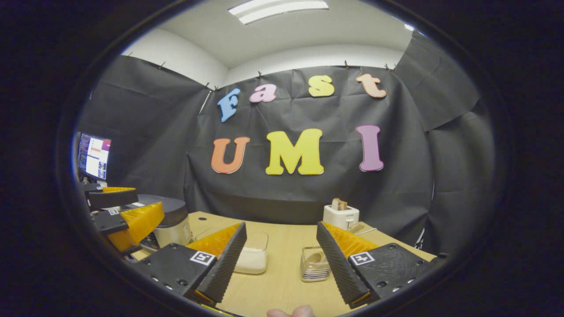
the white toaster at pixel (341, 215) z distance from camera = 21.7 inches.
3D dist the white toaster at pixel (341, 215) to pixel (224, 125) = 45.0 inches.
pixel (286, 240) depth from viewpoint = 23.4 inches.
Euclidean pixel (368, 153)–pixel (286, 240) = 26.9 inches.
